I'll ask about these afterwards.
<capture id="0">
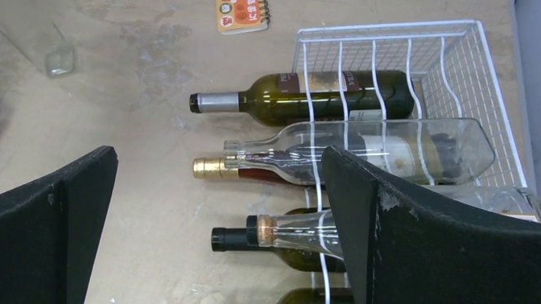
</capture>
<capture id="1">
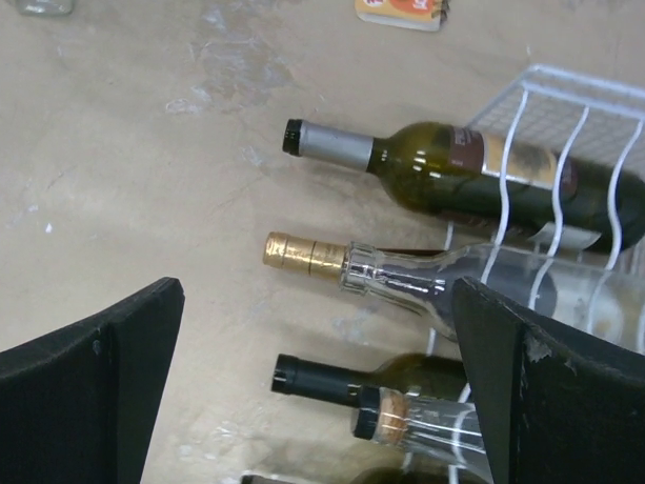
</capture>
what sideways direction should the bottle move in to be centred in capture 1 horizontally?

left

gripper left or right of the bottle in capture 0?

left

